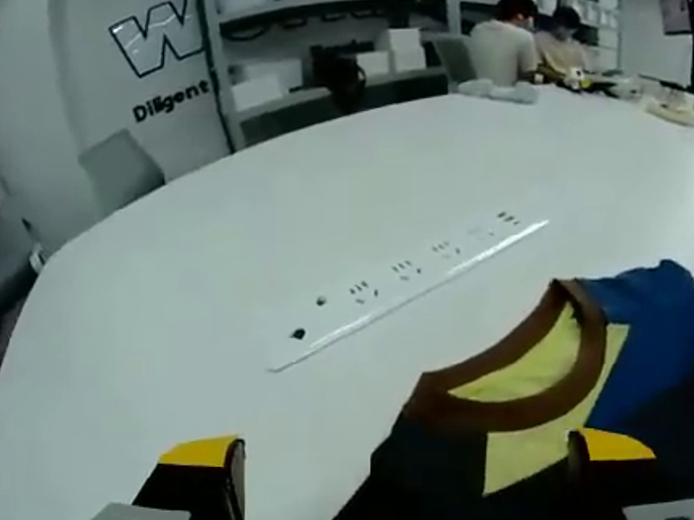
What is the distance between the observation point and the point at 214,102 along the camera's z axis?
2.02 metres

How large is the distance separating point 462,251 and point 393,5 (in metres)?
2.80

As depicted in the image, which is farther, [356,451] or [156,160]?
[156,160]

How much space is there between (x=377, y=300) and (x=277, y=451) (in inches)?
5.24

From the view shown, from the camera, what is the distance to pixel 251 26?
6.137 feet

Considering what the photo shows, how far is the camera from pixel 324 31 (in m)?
2.10

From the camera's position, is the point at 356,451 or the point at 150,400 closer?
the point at 356,451

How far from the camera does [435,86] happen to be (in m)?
2.35

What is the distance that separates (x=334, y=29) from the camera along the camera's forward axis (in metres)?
2.13

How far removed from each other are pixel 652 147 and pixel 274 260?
718mm

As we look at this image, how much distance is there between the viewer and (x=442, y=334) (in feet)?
0.72

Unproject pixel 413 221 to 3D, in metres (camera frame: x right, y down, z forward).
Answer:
(0.066, -0.039, 0.339)

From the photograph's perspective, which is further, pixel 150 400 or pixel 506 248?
pixel 506 248

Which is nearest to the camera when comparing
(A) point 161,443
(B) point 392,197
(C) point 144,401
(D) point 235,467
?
(D) point 235,467

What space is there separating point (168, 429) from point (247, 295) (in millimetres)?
136

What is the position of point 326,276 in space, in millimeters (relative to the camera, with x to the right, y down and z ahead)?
(-18, 14, 295)

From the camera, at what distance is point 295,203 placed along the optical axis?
0.43m

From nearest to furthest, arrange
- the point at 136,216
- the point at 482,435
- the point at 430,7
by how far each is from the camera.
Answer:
the point at 482,435 → the point at 136,216 → the point at 430,7

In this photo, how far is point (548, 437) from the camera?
0.453 feet

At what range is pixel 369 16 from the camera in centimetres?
217.8

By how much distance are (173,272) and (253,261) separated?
11.1 centimetres

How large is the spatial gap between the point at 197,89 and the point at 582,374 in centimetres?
243.3

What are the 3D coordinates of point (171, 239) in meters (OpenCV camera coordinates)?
(-0.248, -0.033, 0.435)
